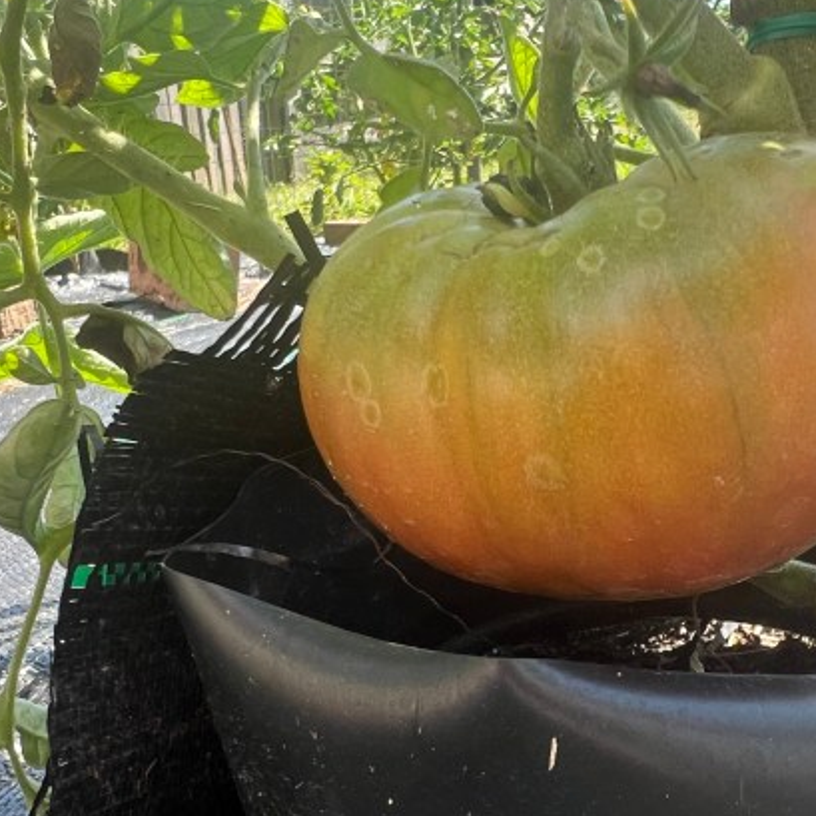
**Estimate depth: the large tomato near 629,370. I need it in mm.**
335mm

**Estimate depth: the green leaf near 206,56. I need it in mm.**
471mm

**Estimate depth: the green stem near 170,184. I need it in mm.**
444mm

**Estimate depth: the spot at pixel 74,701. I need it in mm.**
377mm

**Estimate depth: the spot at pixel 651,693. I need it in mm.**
319mm

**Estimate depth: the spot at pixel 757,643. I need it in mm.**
468mm

